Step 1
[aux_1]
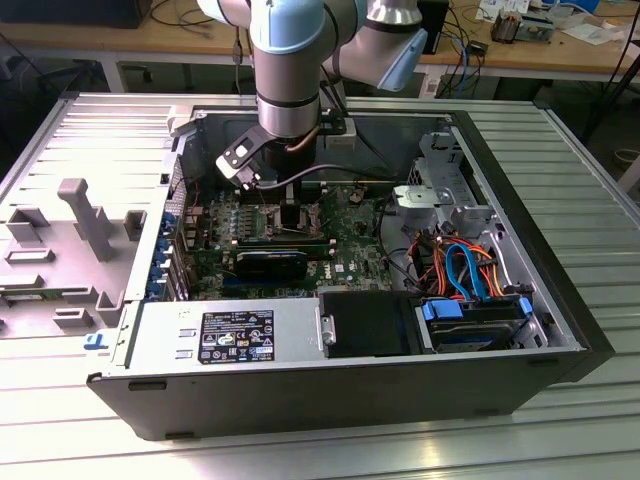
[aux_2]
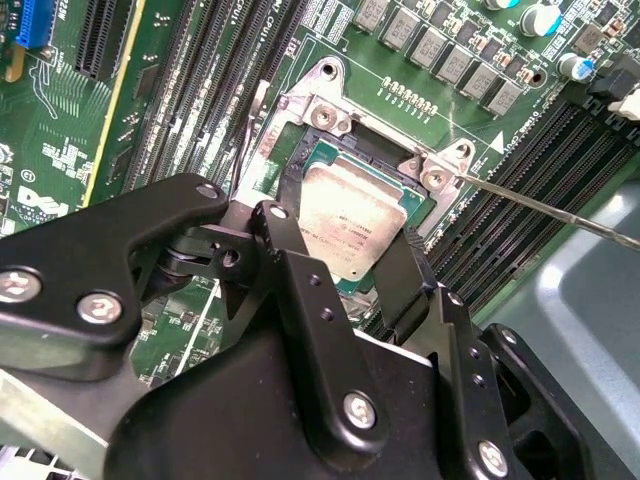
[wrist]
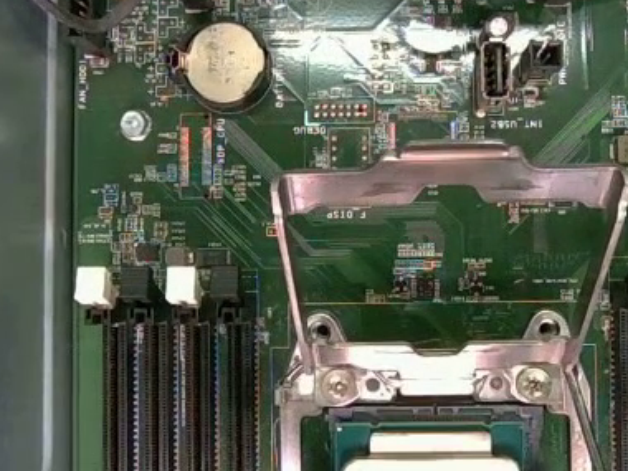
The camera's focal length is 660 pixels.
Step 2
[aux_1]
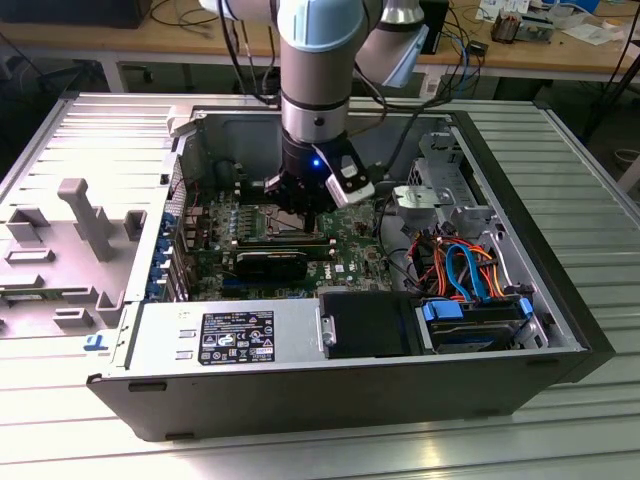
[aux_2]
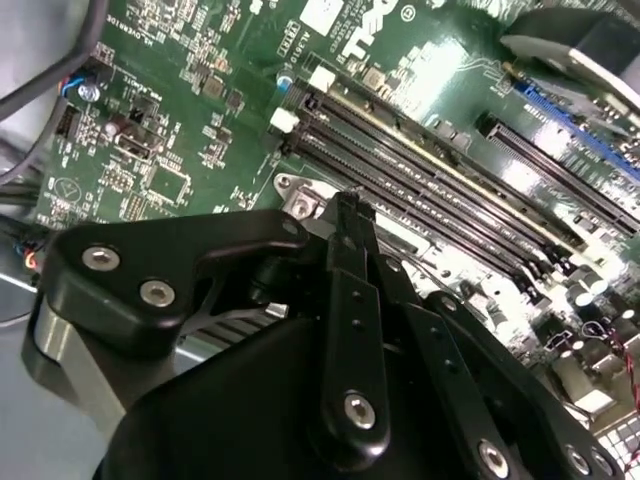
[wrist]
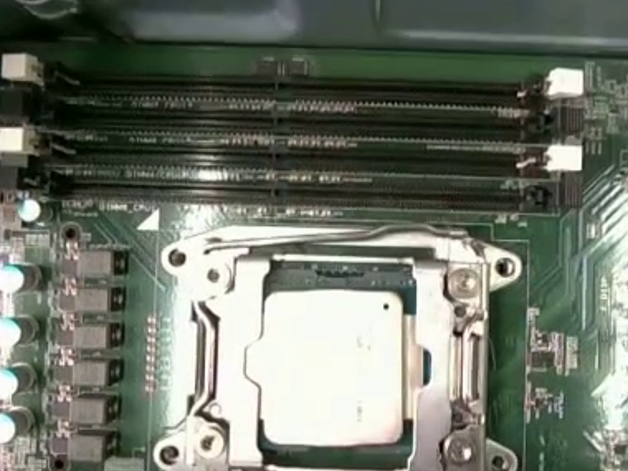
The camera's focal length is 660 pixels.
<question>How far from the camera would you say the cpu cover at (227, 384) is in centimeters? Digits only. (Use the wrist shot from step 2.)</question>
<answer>18.3</answer>
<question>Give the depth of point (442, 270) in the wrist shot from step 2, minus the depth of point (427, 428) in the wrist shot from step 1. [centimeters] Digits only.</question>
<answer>2.6</answer>
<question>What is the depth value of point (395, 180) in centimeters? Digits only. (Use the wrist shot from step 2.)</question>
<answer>18.7</answer>
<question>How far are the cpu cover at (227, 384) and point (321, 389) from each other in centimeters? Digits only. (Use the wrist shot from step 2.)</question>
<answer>2.6</answer>
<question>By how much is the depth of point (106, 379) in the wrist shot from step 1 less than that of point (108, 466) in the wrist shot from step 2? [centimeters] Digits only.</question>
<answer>2.7</answer>
